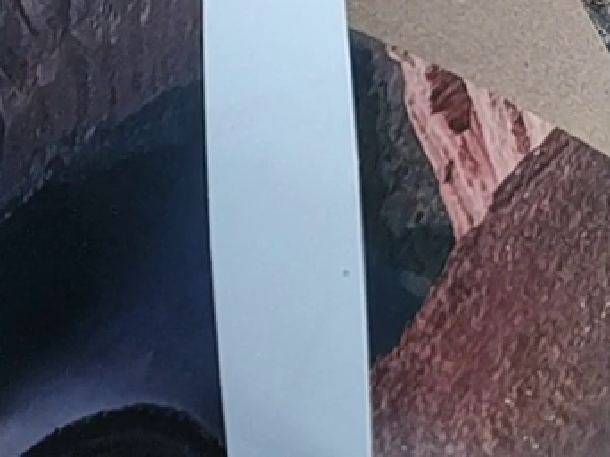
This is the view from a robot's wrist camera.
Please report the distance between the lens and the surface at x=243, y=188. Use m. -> Roughly 0.103 meters
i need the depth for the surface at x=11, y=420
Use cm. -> Roughly 8.8 centimeters
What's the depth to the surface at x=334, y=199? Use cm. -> Roughly 10.7 centimeters
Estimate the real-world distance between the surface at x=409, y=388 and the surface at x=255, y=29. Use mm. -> Roughly 71 millimeters
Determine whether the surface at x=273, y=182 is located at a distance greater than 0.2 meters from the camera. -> Nope
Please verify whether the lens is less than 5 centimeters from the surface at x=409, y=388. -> Nope
